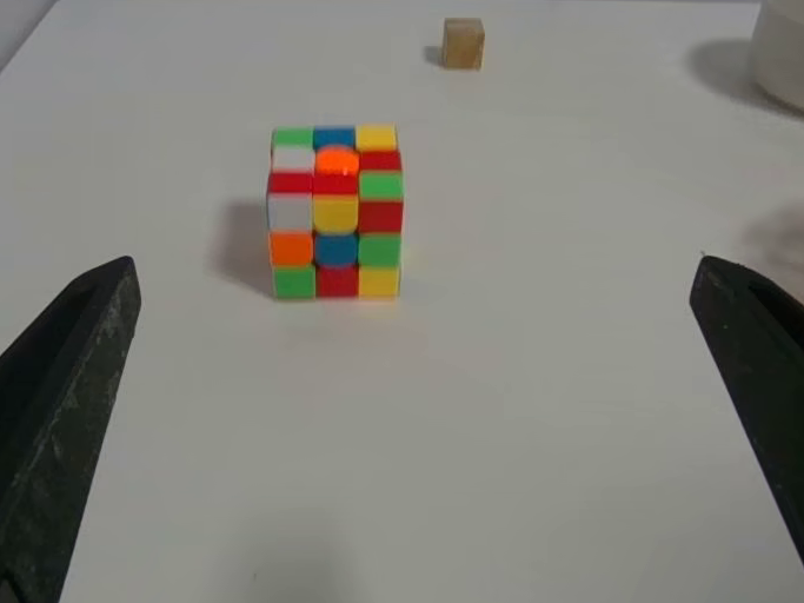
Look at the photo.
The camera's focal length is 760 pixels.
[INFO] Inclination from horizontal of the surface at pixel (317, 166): 2°
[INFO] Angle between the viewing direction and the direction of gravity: 48°
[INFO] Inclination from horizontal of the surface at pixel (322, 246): 90°
